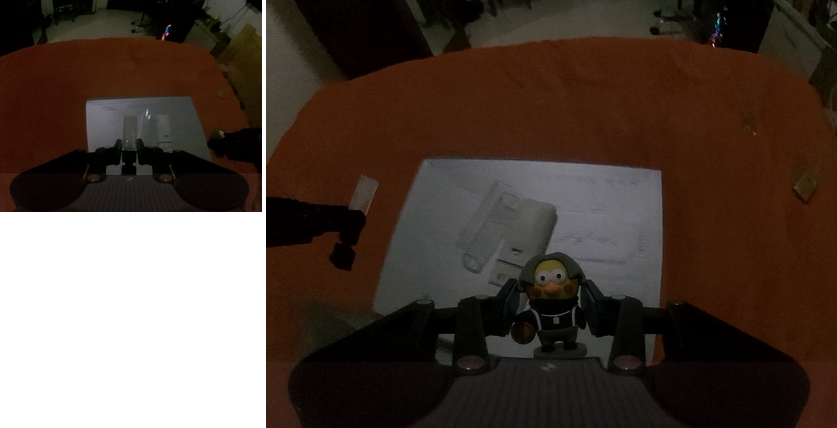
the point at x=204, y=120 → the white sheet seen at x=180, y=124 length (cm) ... 19.5
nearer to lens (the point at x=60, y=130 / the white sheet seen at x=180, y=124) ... point at x=60, y=130
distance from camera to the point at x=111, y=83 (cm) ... 53.4
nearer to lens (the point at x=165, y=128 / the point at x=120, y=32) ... point at x=165, y=128
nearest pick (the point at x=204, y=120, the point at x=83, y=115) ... point at x=83, y=115
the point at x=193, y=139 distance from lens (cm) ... 44.2
